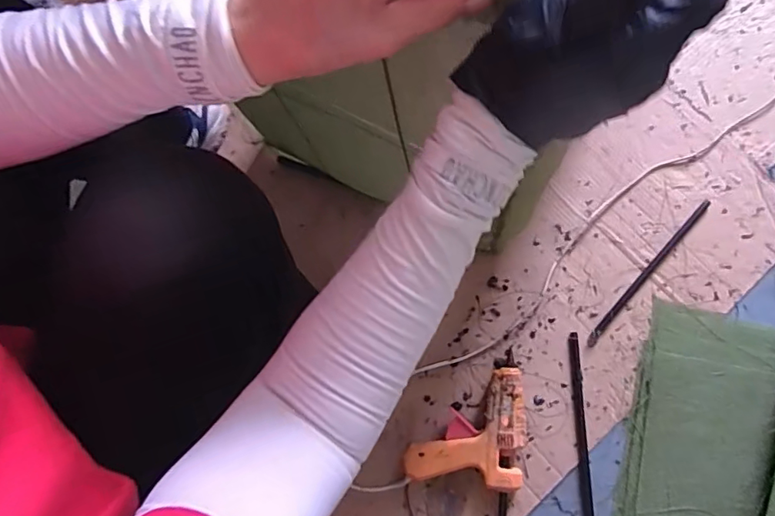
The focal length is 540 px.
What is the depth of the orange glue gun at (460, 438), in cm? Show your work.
Endpoints: (506, 358), (506, 495)
True span ≈ 18.8 cm
Span in the image = 495 − 358 = 137 px
Distance = focal length × true span ÷ span in the image = 540 × 18.8 ÷ 137 = 74.1 cm
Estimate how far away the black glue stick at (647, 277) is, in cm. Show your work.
Endpoints: (708, 200), (586, 344)
True span ≈ 27.5 cm
Span in the image = √((708 − 586)² + (344 − 200)²) = 189 px
Distance = focal length × true span ÷ span in the image = 540 × 27.5 ÷ 189 = 78.6 cm
